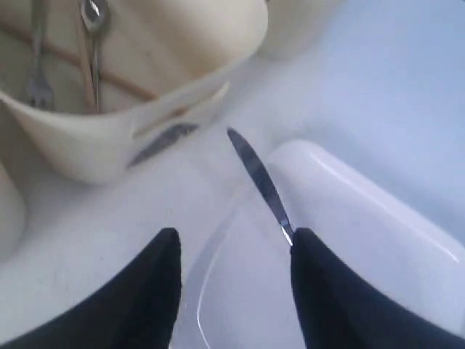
The plate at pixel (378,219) lies ahead of the gripper tips, along the gripper axis, by 21.0 cm.
Centering the claw on the fork means moving it 17.6 cm to the left and 2.0 cm up.
Along the gripper's pointing direction, the knife lies ahead of the fingertips by 21.4 cm.
Looking down the gripper's axis, the fingertips are behind the triangle bin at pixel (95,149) by 10.2 cm.
I need to move sideways to line up with the plate, and the move is 14.3 cm to the right.
Projected onto the approach axis, the distance from the fingertips to the fork comes to 23.2 cm.
